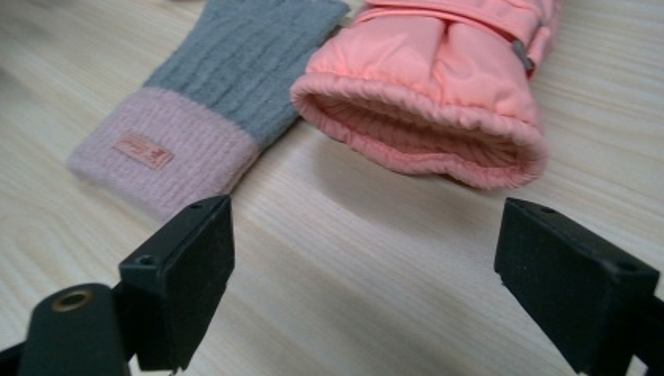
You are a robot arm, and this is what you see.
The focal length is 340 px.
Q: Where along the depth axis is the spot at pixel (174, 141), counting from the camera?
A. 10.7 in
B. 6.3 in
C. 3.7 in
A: B. 6.3 in
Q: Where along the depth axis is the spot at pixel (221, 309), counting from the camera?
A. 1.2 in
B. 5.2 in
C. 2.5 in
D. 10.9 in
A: B. 5.2 in
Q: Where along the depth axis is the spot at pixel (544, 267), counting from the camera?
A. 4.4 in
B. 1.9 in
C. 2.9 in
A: C. 2.9 in
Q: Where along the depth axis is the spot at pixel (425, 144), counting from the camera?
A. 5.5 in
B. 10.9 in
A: A. 5.5 in
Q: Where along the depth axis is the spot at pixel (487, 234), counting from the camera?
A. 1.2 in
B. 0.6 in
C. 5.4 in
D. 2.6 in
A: C. 5.4 in
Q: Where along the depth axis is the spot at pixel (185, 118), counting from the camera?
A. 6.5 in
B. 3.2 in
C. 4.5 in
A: A. 6.5 in
